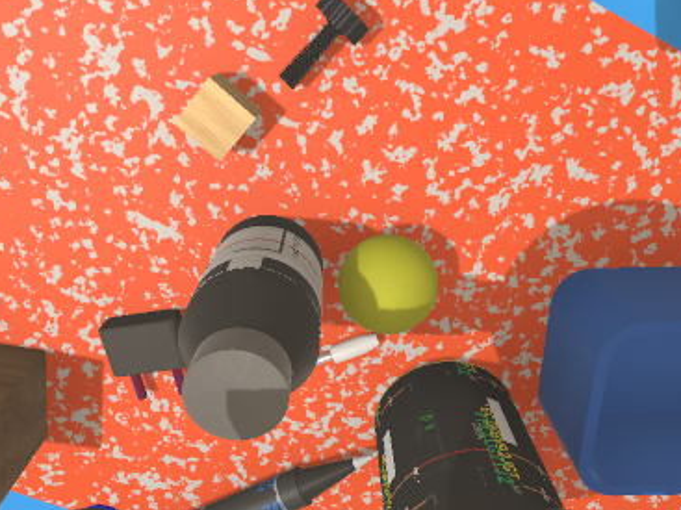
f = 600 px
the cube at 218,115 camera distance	21.4 cm.
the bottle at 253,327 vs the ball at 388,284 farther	The ball.
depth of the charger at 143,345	25.5 cm.
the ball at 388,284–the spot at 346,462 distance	10.9 cm.
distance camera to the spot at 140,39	22.5 cm.
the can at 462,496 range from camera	19.3 cm.
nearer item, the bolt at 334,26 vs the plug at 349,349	The bolt.
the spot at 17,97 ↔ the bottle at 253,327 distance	14.0 cm.
